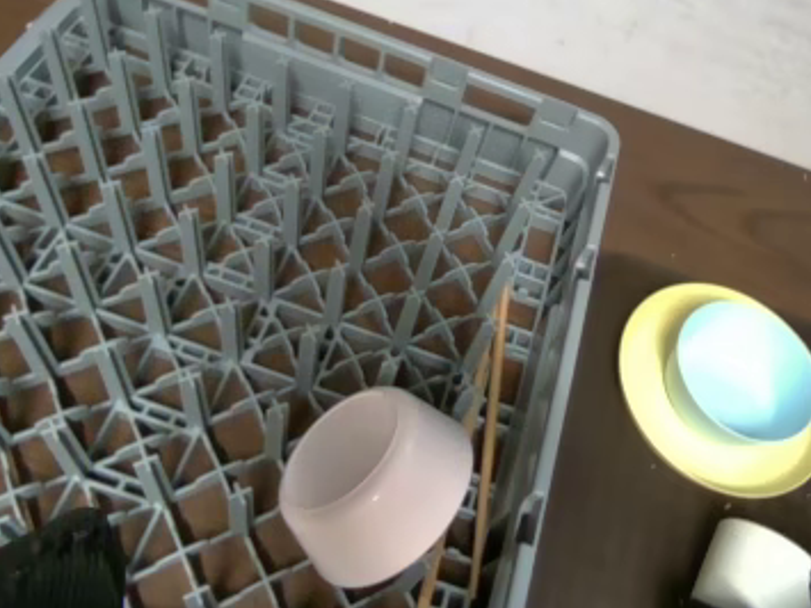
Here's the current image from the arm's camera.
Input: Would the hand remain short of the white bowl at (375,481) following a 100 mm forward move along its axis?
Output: Yep
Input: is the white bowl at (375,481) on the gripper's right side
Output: Nope
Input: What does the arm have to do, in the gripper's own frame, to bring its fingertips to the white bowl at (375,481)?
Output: 44 mm left / 192 mm down / 239 mm forward
